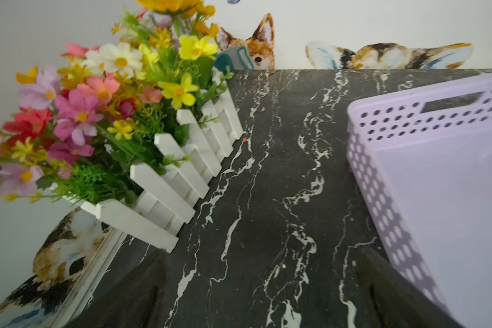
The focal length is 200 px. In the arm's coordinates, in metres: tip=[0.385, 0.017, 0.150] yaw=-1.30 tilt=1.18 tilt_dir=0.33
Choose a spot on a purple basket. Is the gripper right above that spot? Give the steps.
Purple basket: pixel (453, 169)
Where the gripper would land: (284, 294)
Gap right in the picture ~ 0.220 m
Gap up in the picture ~ 0.116 m
Picture right, in the arm's axes = (cos(yaw), sin(yaw)) = (cos(-1.30), sin(-1.30)) = (0.267, -0.964)
Picture up, in the arm's axes = (-sin(yaw), cos(yaw)) = (0.964, 0.267)
Move = gap right * picture right + gap up * picture up = 0.220 * (0.267, -0.964) + 0.116 * (0.964, 0.267) = (0.171, -0.181) m
Target = tip + move = (0.385, 0.017) + (0.171, -0.181) = (0.556, -0.164) m
Distance to move = sqrt(0.171**2 + (-0.181)**2) = 0.249 m
Lined up (within 0.02 m)? 0.249 >= 0.02, so no
